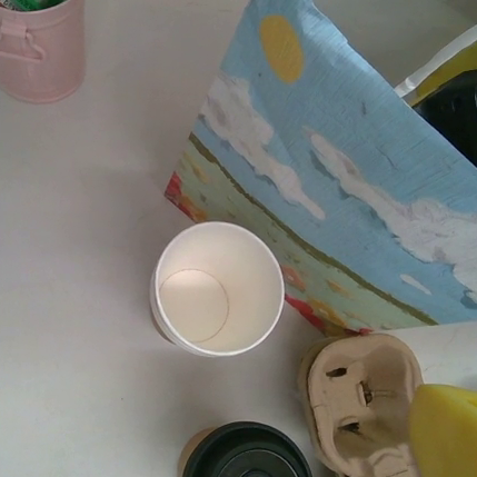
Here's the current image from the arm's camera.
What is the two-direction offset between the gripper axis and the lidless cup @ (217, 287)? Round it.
Move 3 centimeters to the right and 12 centimeters down.
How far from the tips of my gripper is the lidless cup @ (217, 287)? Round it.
It measures 28 centimeters.
